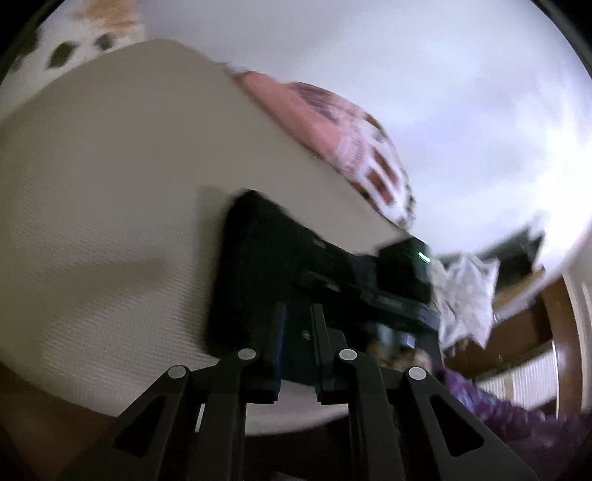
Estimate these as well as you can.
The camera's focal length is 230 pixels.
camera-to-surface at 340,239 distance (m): 0.41
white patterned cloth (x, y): 466,292
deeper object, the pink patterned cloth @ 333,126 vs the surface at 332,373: pink patterned cloth @ 333,126
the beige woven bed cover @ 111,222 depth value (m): 0.14
